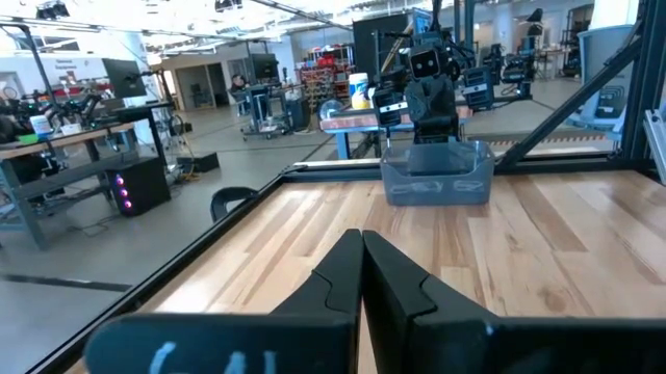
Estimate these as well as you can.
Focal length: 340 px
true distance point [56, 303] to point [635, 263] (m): 2.85
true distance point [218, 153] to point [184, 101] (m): 1.00
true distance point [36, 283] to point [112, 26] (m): 3.44
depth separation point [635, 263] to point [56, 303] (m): 1.77
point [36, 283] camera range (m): 2.45
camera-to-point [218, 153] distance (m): 5.14
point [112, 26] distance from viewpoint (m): 4.32
